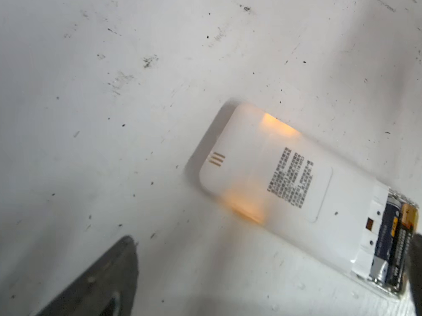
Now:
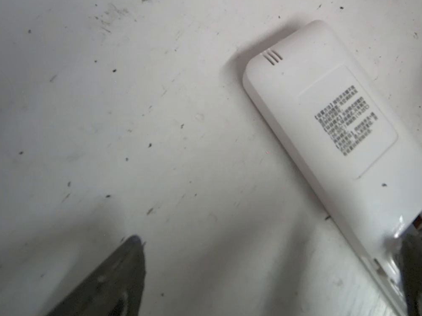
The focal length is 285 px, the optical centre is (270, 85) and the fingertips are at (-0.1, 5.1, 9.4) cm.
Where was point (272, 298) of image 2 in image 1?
[249, 301]
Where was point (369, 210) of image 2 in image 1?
[331, 243]
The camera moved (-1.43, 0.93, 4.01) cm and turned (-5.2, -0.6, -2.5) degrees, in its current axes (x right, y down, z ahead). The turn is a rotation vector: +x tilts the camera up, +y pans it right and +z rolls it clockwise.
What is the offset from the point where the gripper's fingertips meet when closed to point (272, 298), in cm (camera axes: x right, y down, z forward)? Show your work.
In image 1: (249, 301)
Lens distortion: small, but non-square pixels can throw off triangulation
Depth by eye: about 11.4 cm
Right of the camera: about 0.1 cm
Down from the camera: about 8.0 cm
From the fingertips = (right, down, depth) - fingertips = (0.1, 8.0, 11.4) - (-0.1, 5.1, 9.4) = (0.2, 2.9, 2.0) cm
Between the fingers? no
